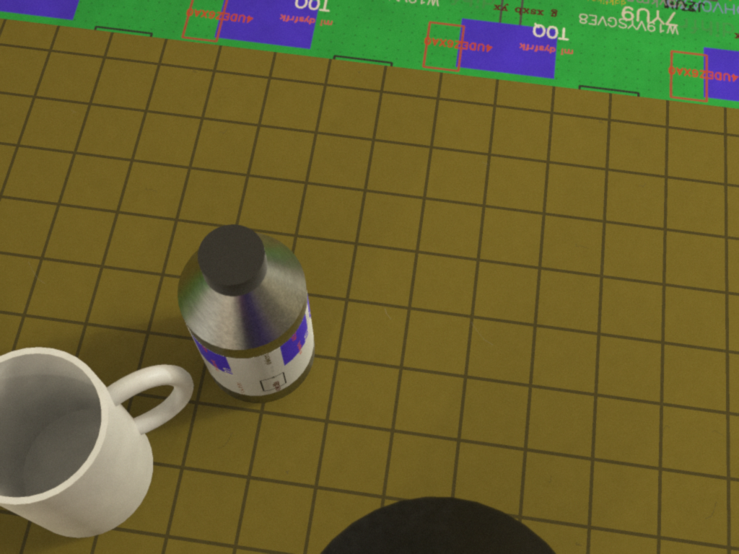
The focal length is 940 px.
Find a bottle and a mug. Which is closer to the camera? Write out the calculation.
Bottle: at (248, 313), depth ≈ 43.5 cm
Mug: at (66, 435), depth ≈ 51.7 cm
Compare the depths: 43.5 < 51.7
Closer to the camera: bottle
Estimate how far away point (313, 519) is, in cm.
50.3
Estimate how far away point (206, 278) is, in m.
0.422
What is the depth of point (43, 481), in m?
0.506
